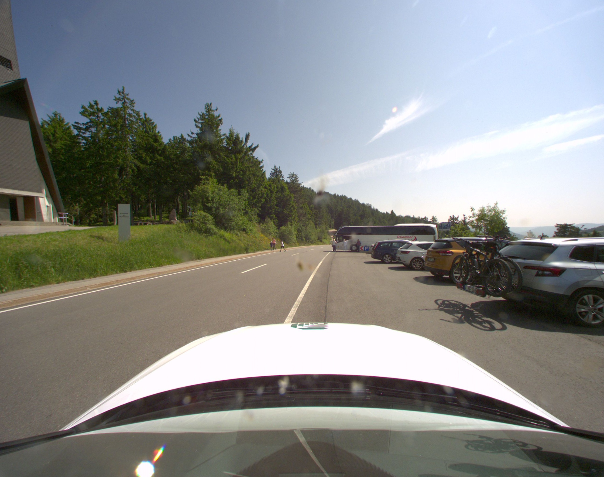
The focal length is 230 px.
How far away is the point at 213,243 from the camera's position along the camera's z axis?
71.4 feet

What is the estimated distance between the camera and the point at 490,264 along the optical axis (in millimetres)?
4676

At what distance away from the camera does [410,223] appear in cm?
2880

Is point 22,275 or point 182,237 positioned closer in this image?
point 22,275

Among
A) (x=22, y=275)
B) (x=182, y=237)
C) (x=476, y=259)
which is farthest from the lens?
(x=182, y=237)

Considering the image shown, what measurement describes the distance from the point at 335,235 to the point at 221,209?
48.5ft

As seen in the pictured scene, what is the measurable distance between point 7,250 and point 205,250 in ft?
34.5

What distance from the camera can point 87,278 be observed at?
968 centimetres

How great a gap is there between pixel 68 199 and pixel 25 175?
22309 mm

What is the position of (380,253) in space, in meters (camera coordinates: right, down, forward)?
(4.84, 1.08, 14.74)

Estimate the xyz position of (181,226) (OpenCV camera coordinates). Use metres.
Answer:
(-11.82, -0.96, 21.49)

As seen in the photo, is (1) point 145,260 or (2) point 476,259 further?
(1) point 145,260

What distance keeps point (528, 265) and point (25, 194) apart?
35417 millimetres

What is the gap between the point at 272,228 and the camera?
1845 inches

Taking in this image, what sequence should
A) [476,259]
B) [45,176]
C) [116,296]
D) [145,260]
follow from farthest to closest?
[45,176] > [145,260] > [116,296] > [476,259]

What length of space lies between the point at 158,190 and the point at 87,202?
1024 cm

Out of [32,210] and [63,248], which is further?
[32,210]

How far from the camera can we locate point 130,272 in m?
11.4

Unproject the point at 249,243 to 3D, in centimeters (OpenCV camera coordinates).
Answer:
(-764, 88, 3031)

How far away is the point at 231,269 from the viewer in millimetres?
11985

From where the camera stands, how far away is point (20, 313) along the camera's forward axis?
4.89 meters

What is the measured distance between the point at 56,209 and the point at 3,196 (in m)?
11.1

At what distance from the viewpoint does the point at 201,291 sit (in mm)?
6747
